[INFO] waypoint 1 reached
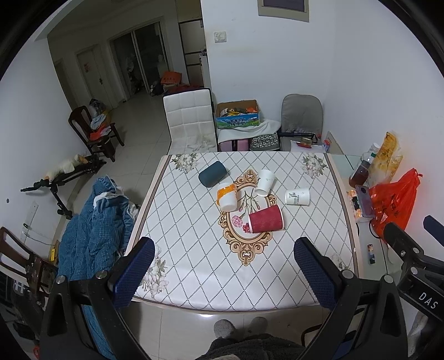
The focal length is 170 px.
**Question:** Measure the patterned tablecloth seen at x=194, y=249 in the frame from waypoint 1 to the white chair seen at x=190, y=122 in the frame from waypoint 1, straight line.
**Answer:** approx. 114 centimetres

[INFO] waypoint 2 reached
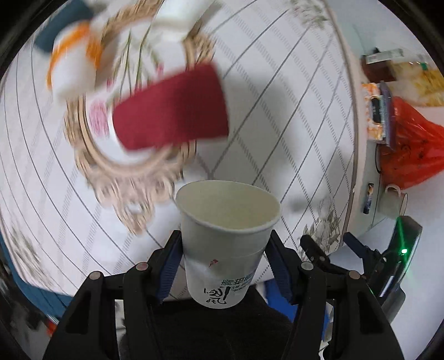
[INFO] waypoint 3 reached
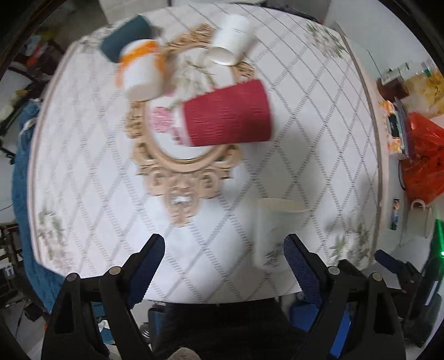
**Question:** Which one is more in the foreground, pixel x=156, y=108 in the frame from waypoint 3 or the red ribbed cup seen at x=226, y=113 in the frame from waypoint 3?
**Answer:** the red ribbed cup seen at x=226, y=113 in the frame from waypoint 3

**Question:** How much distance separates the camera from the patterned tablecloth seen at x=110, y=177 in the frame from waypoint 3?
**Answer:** approx. 24 centimetres

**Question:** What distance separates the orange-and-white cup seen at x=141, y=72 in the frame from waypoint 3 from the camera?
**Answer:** approx. 19 centimetres

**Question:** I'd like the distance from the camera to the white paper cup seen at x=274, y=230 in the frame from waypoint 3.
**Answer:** approx. 20 centimetres

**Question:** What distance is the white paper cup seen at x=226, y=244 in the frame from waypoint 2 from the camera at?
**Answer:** approx. 8 centimetres

